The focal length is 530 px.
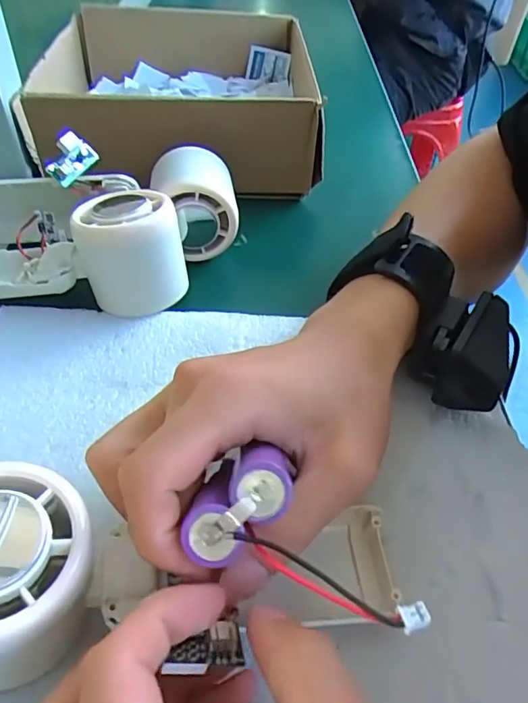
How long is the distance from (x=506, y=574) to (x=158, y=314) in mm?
210

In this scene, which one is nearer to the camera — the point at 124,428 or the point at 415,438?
the point at 124,428

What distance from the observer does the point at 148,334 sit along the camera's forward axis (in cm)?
28.8

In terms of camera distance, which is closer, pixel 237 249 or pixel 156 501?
pixel 156 501

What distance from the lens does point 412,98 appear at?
1.20 metres

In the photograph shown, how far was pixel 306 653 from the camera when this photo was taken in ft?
0.44

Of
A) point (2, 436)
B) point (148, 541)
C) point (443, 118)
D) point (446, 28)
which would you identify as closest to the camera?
point (148, 541)

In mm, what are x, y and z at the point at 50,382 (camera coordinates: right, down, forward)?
(-106, 16, 264)

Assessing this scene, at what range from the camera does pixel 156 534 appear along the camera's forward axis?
15.1cm

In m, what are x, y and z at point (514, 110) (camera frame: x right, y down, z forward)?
(0.147, -0.142, 0.312)

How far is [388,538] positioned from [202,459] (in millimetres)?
102

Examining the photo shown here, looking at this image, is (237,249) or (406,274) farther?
(237,249)

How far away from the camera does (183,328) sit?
0.957ft

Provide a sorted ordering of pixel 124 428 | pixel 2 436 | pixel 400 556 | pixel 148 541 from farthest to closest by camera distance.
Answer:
1. pixel 2 436
2. pixel 400 556
3. pixel 124 428
4. pixel 148 541

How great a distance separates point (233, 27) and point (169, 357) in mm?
370

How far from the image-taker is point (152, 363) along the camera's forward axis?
0.27 metres

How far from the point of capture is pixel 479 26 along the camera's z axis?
1.13 meters

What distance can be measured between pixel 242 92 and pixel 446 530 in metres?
0.43

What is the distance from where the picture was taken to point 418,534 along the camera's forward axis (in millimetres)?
220

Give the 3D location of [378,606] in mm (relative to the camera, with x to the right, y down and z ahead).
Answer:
(44, 97, 202)

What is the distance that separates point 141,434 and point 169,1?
3.464ft

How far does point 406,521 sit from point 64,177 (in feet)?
0.87

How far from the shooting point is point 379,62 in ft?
3.83
